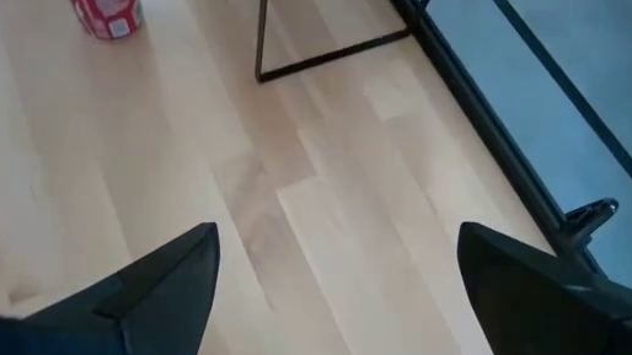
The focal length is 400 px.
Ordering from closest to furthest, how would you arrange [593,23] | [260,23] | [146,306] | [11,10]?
[146,306] → [260,23] → [11,10] → [593,23]

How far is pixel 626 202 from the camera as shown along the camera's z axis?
1.50 meters

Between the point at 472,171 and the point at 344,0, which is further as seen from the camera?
the point at 344,0

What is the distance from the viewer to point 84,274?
1.075 feet

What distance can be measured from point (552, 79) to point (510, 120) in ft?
1.08

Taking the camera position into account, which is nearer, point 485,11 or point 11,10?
point 11,10

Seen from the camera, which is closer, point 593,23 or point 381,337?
point 381,337

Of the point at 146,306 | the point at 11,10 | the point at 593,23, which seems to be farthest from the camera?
the point at 593,23

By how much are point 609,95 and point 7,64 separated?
6.611ft

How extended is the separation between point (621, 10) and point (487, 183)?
209.1 centimetres

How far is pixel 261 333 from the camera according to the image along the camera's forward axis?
337 mm

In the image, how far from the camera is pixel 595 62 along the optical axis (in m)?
1.75

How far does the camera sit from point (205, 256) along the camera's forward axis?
0.296 ft

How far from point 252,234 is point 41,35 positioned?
0.993ft

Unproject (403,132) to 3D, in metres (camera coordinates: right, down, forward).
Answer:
(0.095, -0.049, 0.440)

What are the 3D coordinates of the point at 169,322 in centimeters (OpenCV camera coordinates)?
(-2.7, 2.7, 7.3)

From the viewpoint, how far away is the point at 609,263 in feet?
4.54

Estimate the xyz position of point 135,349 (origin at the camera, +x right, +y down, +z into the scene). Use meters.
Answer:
(-0.028, 0.027, 0.061)

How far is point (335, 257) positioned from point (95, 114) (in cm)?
26.9

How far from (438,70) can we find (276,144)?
21.9 centimetres

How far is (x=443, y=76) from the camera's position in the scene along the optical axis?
1.563 ft

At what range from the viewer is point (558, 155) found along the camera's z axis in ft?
4.96

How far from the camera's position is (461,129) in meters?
0.46
